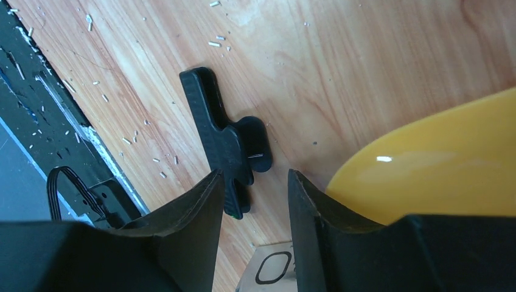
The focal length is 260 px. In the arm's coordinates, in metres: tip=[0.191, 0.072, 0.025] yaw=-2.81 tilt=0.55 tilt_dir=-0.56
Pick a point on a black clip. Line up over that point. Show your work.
Black clip: at (235, 141)
Going straight down, the gripper lands at: (247, 172)
Offset right in the image ~ -0.006 m
Offset up in the image ~ 0.019 m
Image right, in the arm's axes = (cos(yaw), sin(yaw)) = (cos(-2.81), sin(-2.81)) = (-0.946, -0.326)
Image up, in the arm's axes = (-sin(yaw), cos(yaw)) = (0.326, -0.946)
Move = offset right * image right + offset up * image up = -0.006 * (-0.946, -0.326) + 0.019 * (0.326, -0.946) = (0.012, -0.016) m
Target = tip + move = (0.191, 0.072) + (0.012, -0.016) = (0.203, 0.056) m
Distance to move = sqrt(0.012**2 + (-0.016)**2) = 0.02000 m
Lined up to begin with (within 0.02 m)? 0.02000 >= 0.02, so no
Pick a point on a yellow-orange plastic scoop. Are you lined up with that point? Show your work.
Yellow-orange plastic scoop: at (435, 168)
Going straight down, the gripper lands at: (247, 172)
Offset right in the image ~ 0.091 m
Offset up in the image ~ 0.019 m
Image right, in the arm's axes = (cos(yaw), sin(yaw)) = (cos(-2.81), sin(-2.81)) = (-0.946, -0.326)
Image up, in the arm's axes = (-sin(yaw), cos(yaw)) = (0.326, -0.946)
Move = offset right * image right + offset up * image up = 0.091 * (-0.946, -0.326) + 0.019 * (0.326, -0.946) = (-0.080, -0.048) m
Target = tip + move = (0.191, 0.072) + (-0.080, -0.048) = (0.111, 0.024) m
Distance to move = sqrt((-0.080)**2 + (-0.048)**2) = 0.093 m
Lined up (within 0.02 m)? 0.093 >= 0.02, so no
